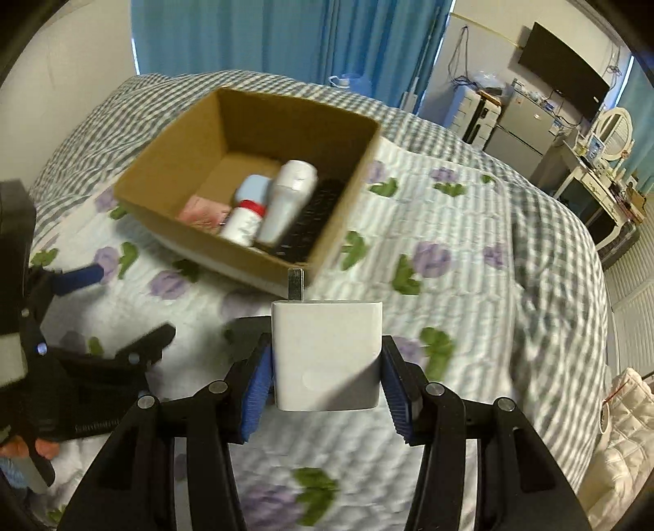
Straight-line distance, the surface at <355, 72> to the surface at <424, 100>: 23.9 inches.
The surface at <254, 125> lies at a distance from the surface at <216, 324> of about 9.8 inches.
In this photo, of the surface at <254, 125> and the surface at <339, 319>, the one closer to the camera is the surface at <339, 319>.
